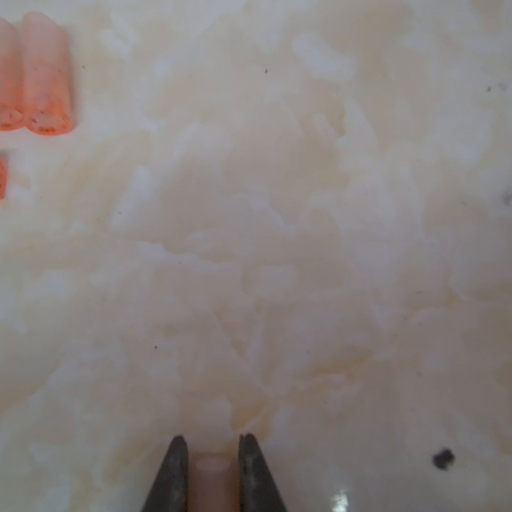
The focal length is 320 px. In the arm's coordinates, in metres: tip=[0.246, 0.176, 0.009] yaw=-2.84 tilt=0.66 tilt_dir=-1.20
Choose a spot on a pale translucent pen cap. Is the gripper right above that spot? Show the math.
Pale translucent pen cap: pixel (213, 484)
Spot straight below the gripper: (209, 450)
Error right in the image ~ 0.001 m
Error up in the image ~ -0.009 m
Image right, in the arm's axes = (cos(yaw), sin(yaw)) = (cos(-2.84), sin(-2.84)) = (-0.955, -0.297)
Image up, in the arm's axes = (-sin(yaw), cos(yaw)) = (0.297, -0.955)
Move = error right * image right + error up * image up = 0.001 * (-0.955, -0.297) + (-0.009) * (0.297, -0.955) = (-0.004, 0.008) m
New position = tip + move = (0.246, 0.176) + (-0.004, 0.008) = (0.242, 0.184) m
Distance to move = sqrt((-0.004)**2 + 0.008**2) = 0.009 m
Lined up (within 0.02 m)? 0.009 < 0.02, so yes
